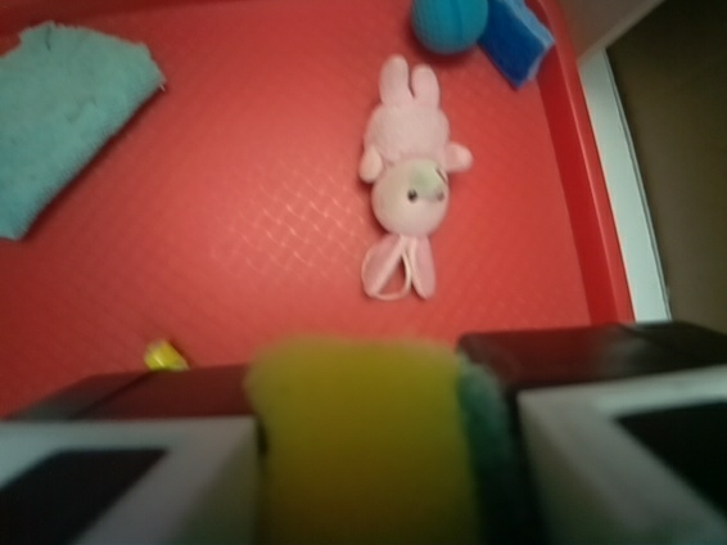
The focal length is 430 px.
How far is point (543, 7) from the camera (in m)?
0.25
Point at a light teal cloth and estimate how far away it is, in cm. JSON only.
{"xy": [72, 82], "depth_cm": 21.7}
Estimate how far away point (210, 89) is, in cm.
23.2
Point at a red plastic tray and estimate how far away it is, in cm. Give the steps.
Pixel: (218, 229)
Endpoints: (67, 187), (586, 111)
Apparent size = √((586 − 67)² + (187 − 111)²) = 525 px
True size ≈ 29.6 cm
Distance from the camera = focal length × true size ÷ apparent size = 430 × 29.6 ÷ 525 = 24.2 cm
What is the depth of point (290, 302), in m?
0.23
